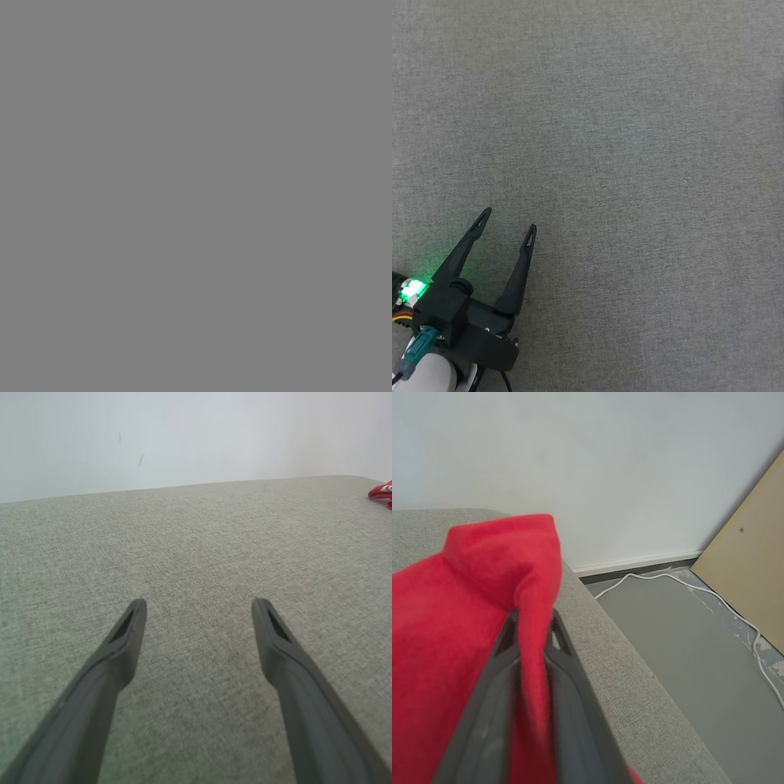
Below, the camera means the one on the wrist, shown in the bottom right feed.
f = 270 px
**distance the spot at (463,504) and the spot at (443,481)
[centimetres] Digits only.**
4.9

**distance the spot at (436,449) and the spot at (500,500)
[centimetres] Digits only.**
13.1

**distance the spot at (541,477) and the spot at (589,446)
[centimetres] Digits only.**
9.9

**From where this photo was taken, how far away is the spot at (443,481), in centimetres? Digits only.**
37.9

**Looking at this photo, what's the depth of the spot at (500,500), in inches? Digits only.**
17.8

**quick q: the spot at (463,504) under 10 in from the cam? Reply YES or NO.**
NO.

